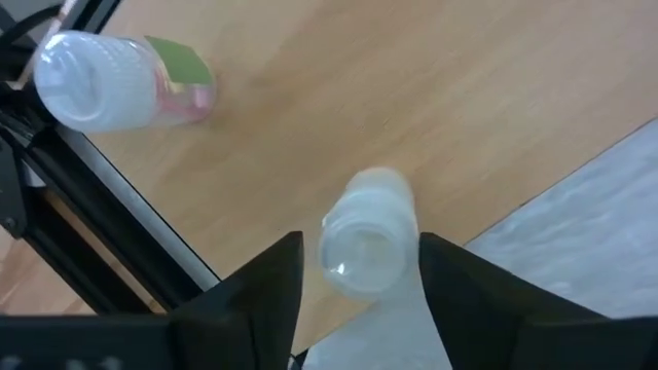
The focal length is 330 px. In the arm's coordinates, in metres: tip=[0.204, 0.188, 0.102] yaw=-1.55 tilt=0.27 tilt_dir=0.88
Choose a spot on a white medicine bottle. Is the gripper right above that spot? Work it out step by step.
White medicine bottle: pixel (367, 235)
Going straight down, the gripper lands at: (362, 246)
Gap right in the image ≈ 0.001 m
Gap up in the image ≈ 0.004 m
Image right, in the arm's axes = (cos(yaw), sin(yaw)) = (cos(-1.55), sin(-1.55)) = (0.021, -1.000)
Image up, in the arm's axes = (-sin(yaw), cos(yaw)) = (1.000, 0.021)
Move = gap right * image right + gap up * image up = 0.001 * (0.021, -1.000) + 0.004 * (1.000, 0.021) = (0.004, -0.001) m
Goal = tip + move = (0.204, 0.188) + (0.004, -0.001) = (0.208, 0.187) m
Distance to move = sqrt(0.004^2 + (-0.001)^2) = 0.004 m
Lined up (within 0.02 m)? 0.004 < 0.02, so yes
